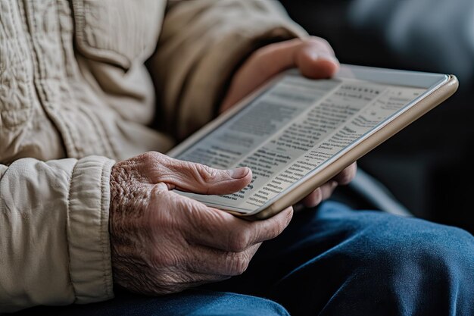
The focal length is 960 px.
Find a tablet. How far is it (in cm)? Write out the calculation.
Pixel: (308, 130)
Endpoints: (181, 192), (453, 76)
Size in pixels = sqrt((453 - 181)^2 + (192 - 76)^2) = 296 px
Actual size ≈ 22.0 cm
Distance = focal length * actual size / size in pixels = 960 * 22.0 / 296 = 71.4 cm
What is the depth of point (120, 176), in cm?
65.4
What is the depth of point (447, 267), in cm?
66.3
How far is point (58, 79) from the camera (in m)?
0.745
